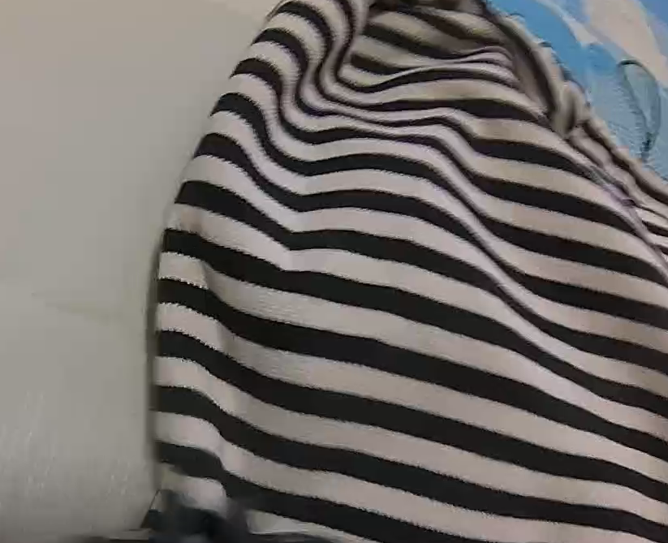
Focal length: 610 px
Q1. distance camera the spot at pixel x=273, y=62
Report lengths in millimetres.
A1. Approximately 208 millimetres.

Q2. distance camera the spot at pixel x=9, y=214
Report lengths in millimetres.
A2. Approximately 190 millimetres.

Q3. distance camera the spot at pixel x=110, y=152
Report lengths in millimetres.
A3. Approximately 218 millimetres.

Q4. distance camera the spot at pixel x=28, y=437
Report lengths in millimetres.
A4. Approximately 169 millimetres.

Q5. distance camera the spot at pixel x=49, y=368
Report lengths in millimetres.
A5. Approximately 181 millimetres.

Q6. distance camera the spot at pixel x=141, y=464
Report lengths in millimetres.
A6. Approximately 185 millimetres.

